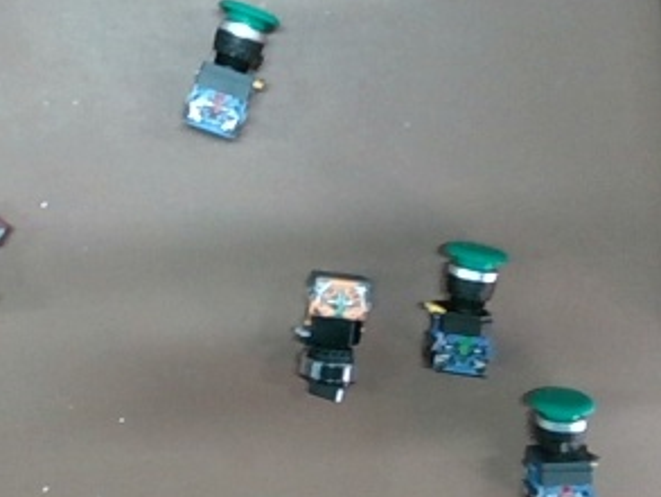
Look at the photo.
Measured from the camera, point column 294, row 215 is 54.5 centimeters away.
Point column 607, row 303 and point column 529, row 44 sit about 17.1 centimeters from each other.
Between point column 294, row 215 and point column 217, row 208, the distance is 4.8 centimeters.
As far as I can tell, point column 303, row 84 is 53.5 centimeters from the camera.
